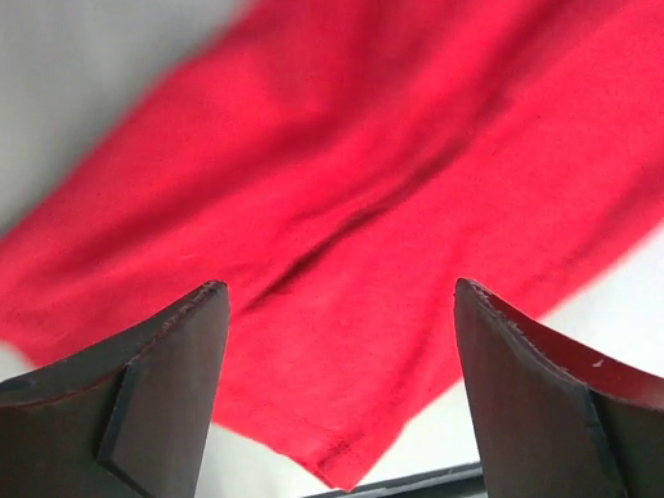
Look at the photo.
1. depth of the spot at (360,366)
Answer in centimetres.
roughly 29.1 centimetres
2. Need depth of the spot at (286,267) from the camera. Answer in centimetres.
roughly 24.2 centimetres
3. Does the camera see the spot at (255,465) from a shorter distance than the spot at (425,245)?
no
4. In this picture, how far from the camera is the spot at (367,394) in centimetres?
roughly 30.4 centimetres
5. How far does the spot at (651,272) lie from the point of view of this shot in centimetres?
roughly 29.2 centimetres
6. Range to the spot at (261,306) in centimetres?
roughly 25.4 centimetres
